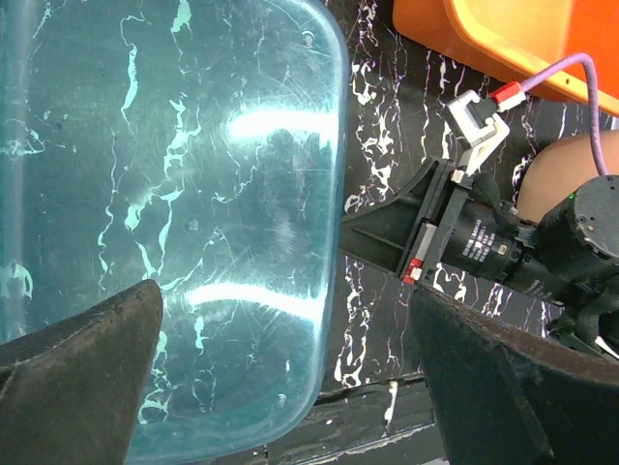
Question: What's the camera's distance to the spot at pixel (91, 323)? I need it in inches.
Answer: 3.8 in

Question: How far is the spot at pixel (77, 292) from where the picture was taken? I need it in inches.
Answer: 12.1 in

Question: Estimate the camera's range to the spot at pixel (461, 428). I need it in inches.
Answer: 4.2 in

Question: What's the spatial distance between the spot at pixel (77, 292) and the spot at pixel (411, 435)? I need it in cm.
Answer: 44.3 cm

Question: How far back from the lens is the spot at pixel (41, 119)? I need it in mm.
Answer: 282 mm

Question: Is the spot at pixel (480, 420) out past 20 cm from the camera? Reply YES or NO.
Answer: NO

